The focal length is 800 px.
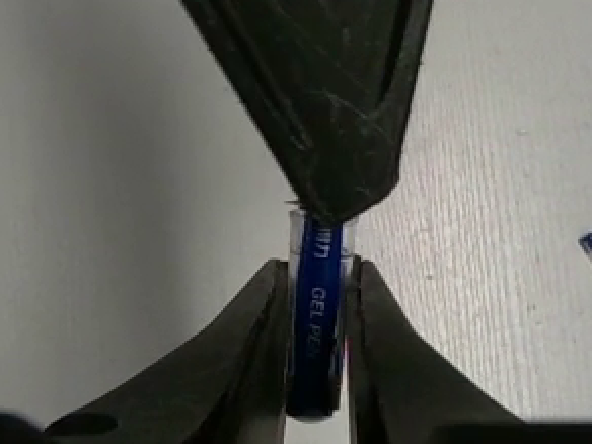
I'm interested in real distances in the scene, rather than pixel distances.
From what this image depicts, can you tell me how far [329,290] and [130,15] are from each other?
0.32 m

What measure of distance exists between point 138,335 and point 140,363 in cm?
1.4

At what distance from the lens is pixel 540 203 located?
398 millimetres

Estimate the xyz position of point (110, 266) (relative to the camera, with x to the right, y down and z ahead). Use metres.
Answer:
(-0.090, 0.022, 0.396)

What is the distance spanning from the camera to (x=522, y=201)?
0.40m

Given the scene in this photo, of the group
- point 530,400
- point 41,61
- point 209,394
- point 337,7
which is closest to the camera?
point 209,394

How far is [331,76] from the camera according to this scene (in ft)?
0.36

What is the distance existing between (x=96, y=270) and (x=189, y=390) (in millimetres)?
320

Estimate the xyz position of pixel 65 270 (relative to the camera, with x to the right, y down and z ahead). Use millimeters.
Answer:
(-111, 23, 396)

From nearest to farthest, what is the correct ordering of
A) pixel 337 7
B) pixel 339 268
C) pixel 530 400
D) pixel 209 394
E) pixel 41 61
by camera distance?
1. pixel 209 394
2. pixel 337 7
3. pixel 339 268
4. pixel 530 400
5. pixel 41 61

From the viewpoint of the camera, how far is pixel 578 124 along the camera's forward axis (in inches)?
15.89

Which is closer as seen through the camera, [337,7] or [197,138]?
[337,7]

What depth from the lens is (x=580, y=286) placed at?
39.2 cm

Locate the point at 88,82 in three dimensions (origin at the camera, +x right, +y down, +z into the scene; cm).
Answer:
(-10.5, -7.1, 40.9)

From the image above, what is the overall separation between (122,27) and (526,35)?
21.1 cm

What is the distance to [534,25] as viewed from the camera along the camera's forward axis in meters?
0.41

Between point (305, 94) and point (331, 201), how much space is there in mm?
16

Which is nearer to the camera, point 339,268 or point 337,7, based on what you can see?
point 337,7

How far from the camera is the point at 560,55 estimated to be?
0.41 m

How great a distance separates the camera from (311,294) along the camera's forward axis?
5.02 inches

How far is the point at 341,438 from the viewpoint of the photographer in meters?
0.38

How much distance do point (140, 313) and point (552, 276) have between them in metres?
0.20

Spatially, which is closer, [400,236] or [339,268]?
[339,268]
